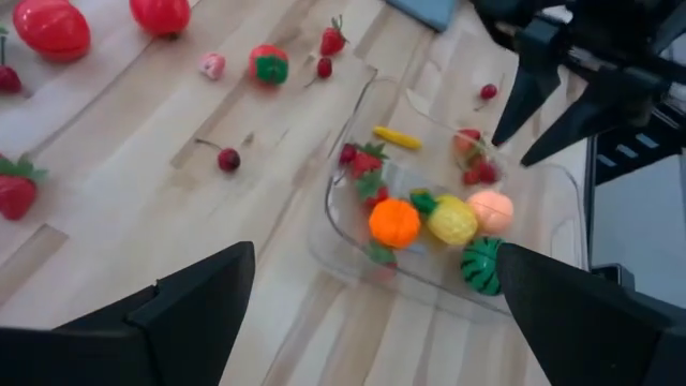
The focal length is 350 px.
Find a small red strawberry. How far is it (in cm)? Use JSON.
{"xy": [19, 177], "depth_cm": 27.0}
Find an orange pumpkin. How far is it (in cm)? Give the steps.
Position in the image: (393, 219)
Edges: (372, 211), (417, 234)
Span in pixels = sqrt((417 - 372)^2 + (234 - 211)^2) = 51 px
Actual span: about 5.1 cm
Distance from the camera = focal length * actual span / span in pixels = 350 * 5.1 / 51 = 35.0 cm
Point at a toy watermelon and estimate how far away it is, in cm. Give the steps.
Position in the image: (479, 252)
Edges: (480, 292), (483, 237)
Span in pixels = sqrt((483 - 480)^2 + (292 - 237)^2) = 55 px
Actual span: about 5.8 cm
Distance from the camera = focal length * actual span / span in pixels = 350 * 5.8 / 55 = 36.9 cm
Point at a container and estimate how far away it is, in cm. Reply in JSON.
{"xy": [539, 187], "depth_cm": 49.9}
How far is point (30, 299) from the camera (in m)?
0.262
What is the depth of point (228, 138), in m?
0.366
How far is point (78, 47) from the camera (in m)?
0.331
